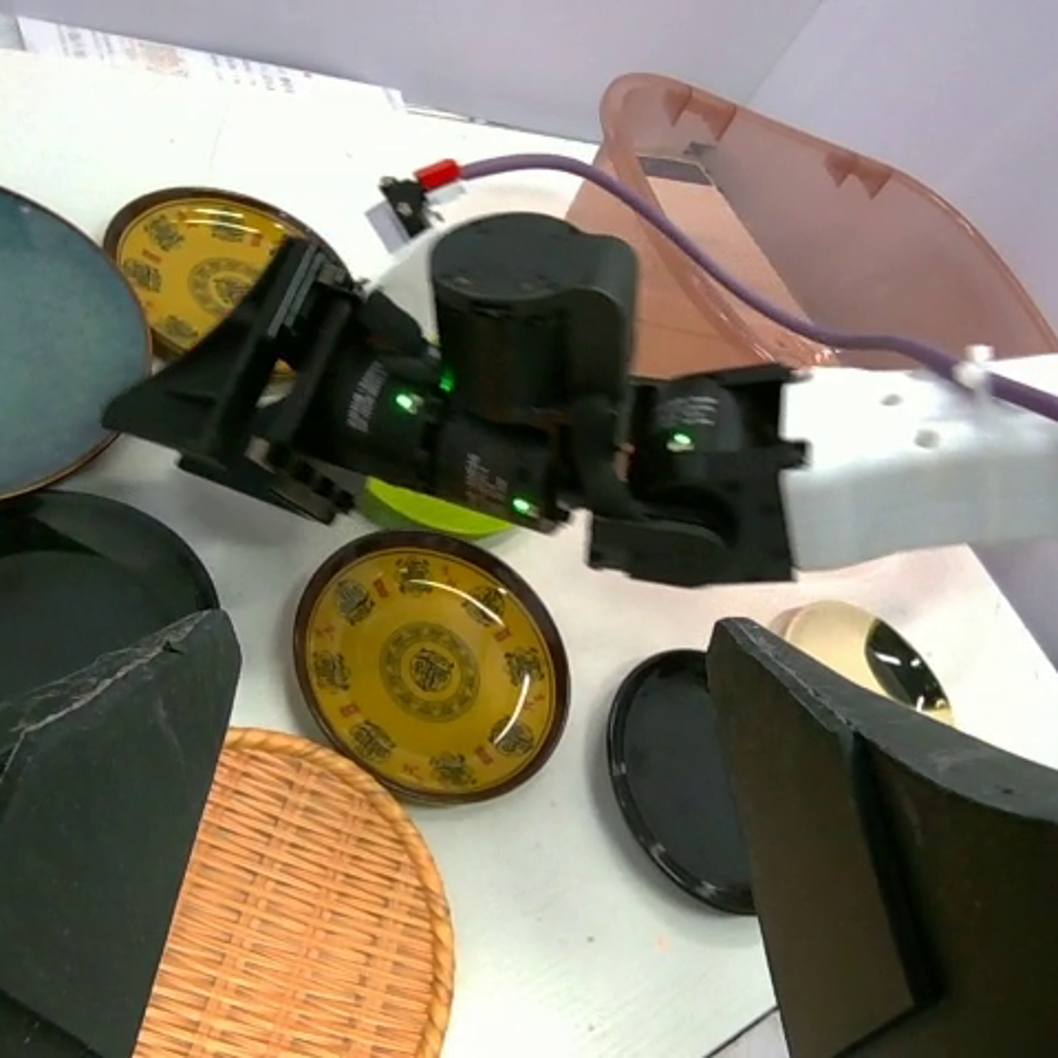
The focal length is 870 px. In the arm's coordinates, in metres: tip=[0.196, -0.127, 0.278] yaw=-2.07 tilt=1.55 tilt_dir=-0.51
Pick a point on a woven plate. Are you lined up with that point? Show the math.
Woven plate: at (311, 926)
Spot straight below the gripper: (181, 947)
Gap right in the image: about 0.048 m
Gap up in the image: about 0.012 m
Image right, in the arm's axes = (cos(yaw), sin(yaw)) = (cos(-2.07), sin(-2.07)) = (-0.479, -0.878)
Image up, in the arm's axes = (-sin(yaw), cos(yaw)) = (0.878, -0.479)
Move = gap right * image right + gap up * image up = 0.048 * (-0.479, -0.878) + 0.012 * (0.878, -0.479) = (-0.012, -0.048) m
Goal = tip + move = (0.196, -0.127) + (-0.012, -0.048) = (0.184, -0.175) m
Distance to move = sqrt((-0.012)^2 + (-0.048)^2) = 0.049 m
Lined up (within 0.02 m)? 0.049 >= 0.02, so no
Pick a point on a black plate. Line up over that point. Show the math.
Black plate: at (664, 754)
Spot straight below the gripper: (181, 947)
Gap right in the image: about 0.235 m
Gap up in the image: about 0.123 m
Image right, in the arm's axes = (cos(yaw), sin(yaw)) = (cos(-2.07), sin(-2.07)) = (-0.479, -0.878)
Image up, in the arm's axes = (-sin(yaw), cos(yaw)) = (0.878, -0.479)
Move = gap right * image right + gap up * image up = 0.235 * (-0.479, -0.878) + 0.123 * (0.878, -0.479) = (-0.005, -0.265) m
Goal = tip + move = (0.196, -0.127) + (-0.005, -0.265) = (0.191, -0.392) m
Distance to move = sqrt((-0.005)^2 + (-0.265)^2) = 0.265 m
Already lined up (within 0.02 m)? 0.265 >= 0.02, so no
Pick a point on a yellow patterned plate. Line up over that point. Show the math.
Yellow patterned plate: at (430, 655)
Spot straight below the gripper: (181, 947)
Gap right in the image: about 0.093 m
Gap up in the image: about 0.151 m
Image right, in the arm's axes = (cos(yaw), sin(yaw)) = (cos(-2.07), sin(-2.07)) = (-0.479, -0.878)
Image up, in the arm's axes = (-sin(yaw), cos(yaw)) = (0.878, -0.479)
Move = gap right * image right + gap up * image up = 0.093 * (-0.479, -0.878) + 0.151 * (0.878, -0.479) = (0.088, -0.154) m
Goal = tip + move = (0.196, -0.127) + (0.088, -0.154) = (0.284, -0.281) m
Distance to move = sqrt(0.088^2 + (-0.154)^2) = 0.177 m
Already lined up (within 0.02 m)? 0.177 >= 0.02, so no
